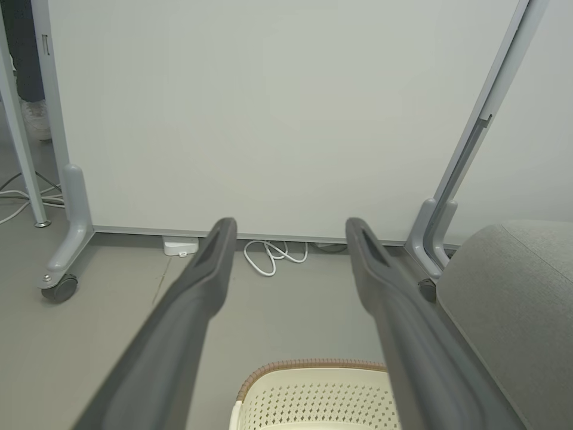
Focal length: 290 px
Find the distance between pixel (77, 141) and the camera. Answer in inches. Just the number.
25.6
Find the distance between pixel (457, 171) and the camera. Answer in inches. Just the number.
32.2
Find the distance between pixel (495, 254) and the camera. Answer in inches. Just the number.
21.1
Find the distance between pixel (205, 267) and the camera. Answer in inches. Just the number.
3.4
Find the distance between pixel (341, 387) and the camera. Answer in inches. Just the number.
18.6
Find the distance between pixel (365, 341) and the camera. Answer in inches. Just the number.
26.8
